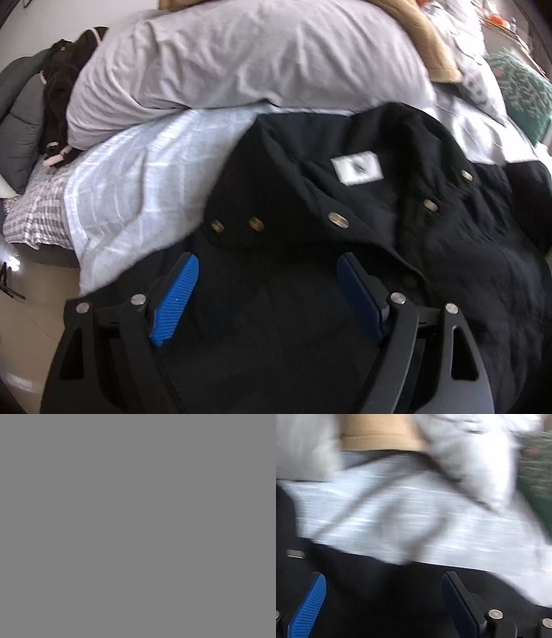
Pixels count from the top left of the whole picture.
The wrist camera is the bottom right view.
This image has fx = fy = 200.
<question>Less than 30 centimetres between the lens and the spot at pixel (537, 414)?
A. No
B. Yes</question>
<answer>A. No</answer>
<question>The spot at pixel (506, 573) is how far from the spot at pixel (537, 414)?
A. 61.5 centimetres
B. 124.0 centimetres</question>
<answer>A. 61.5 centimetres</answer>
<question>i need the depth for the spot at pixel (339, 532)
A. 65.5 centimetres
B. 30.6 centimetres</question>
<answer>B. 30.6 centimetres</answer>
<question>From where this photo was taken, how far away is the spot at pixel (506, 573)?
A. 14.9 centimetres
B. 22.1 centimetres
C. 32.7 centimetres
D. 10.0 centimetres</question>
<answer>C. 32.7 centimetres</answer>
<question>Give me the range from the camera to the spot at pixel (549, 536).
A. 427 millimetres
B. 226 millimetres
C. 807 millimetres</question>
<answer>A. 427 millimetres</answer>
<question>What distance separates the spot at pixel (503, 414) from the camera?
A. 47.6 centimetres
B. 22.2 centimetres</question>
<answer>A. 47.6 centimetres</answer>
